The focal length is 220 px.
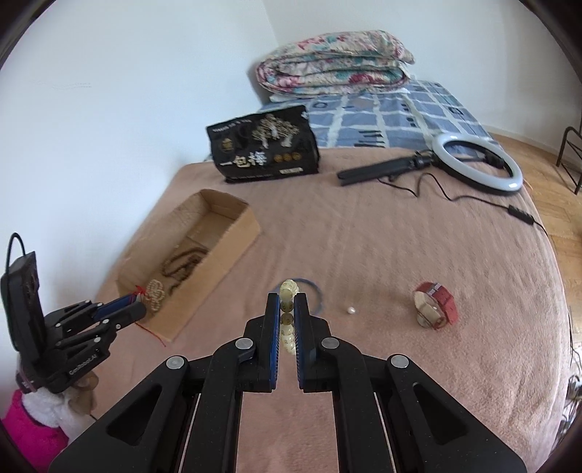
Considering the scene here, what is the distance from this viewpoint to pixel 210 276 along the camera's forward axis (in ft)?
1.041

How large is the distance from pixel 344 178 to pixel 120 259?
22.45 inches

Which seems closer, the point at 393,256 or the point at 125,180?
the point at 393,256

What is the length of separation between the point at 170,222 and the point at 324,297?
0.329m

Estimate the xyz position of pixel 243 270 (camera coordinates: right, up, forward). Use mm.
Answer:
(-67, -45, 346)

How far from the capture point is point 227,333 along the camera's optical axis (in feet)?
0.928

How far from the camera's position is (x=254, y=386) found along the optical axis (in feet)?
0.205

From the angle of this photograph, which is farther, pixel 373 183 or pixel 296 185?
pixel 296 185

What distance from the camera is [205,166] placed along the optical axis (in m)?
0.626

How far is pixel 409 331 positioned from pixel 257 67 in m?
1.145

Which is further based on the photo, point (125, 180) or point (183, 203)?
point (125, 180)

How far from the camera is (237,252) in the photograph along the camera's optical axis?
0.352 meters

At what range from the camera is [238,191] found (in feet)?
1.640

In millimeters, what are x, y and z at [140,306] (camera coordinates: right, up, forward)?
(-149, -66, 187)

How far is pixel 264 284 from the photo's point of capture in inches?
12.55

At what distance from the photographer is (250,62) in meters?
0.863

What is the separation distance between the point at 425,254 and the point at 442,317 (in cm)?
9.9
